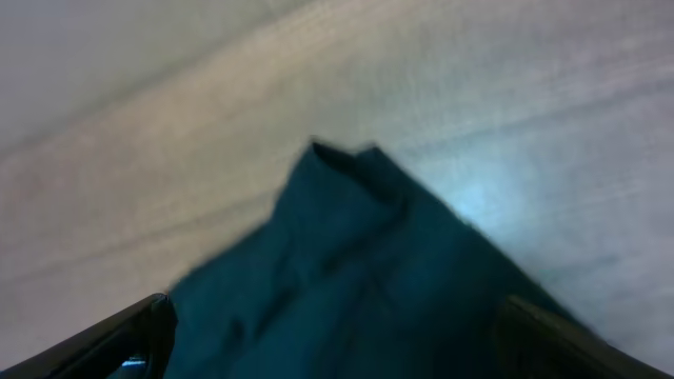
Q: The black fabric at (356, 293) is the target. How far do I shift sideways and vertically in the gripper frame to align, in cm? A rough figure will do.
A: right: 1; down: 9
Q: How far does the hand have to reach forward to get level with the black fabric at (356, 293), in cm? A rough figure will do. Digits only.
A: 10
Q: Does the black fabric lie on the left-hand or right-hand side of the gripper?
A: right
